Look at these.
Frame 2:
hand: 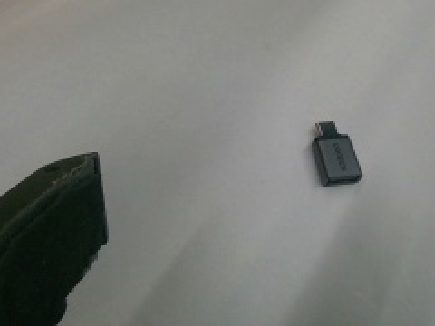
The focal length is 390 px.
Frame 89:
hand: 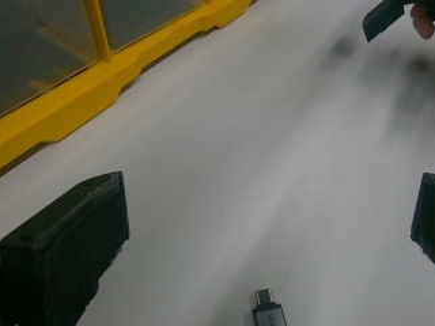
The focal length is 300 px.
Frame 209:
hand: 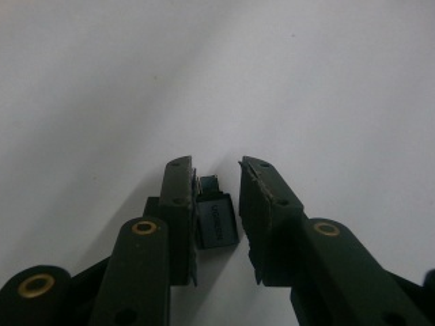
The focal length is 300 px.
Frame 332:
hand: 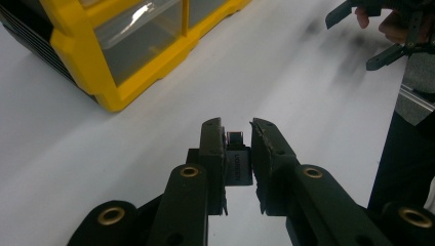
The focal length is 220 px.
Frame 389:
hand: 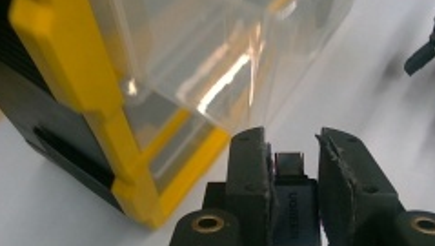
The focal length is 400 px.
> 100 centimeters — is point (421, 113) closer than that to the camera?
Yes.
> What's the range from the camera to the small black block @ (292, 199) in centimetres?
About 9.1 centimeters.
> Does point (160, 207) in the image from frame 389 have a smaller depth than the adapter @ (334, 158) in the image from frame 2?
No.
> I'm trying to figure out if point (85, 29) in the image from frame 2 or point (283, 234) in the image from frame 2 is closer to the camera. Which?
Point (283, 234) in the image from frame 2.
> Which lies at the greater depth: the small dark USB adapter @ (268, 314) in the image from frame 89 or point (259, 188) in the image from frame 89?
Point (259, 188) in the image from frame 89.
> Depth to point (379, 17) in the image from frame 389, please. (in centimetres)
About 53.9 centimeters.
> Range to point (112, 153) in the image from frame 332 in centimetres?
About 23.5 centimeters.
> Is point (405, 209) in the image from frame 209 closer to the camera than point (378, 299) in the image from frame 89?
Yes.
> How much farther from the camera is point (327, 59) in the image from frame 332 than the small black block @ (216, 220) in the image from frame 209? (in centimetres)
26.3 centimeters.
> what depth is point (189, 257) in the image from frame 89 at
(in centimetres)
About 16.2 centimeters.
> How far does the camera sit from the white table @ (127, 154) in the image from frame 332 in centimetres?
About 23.7 centimeters.
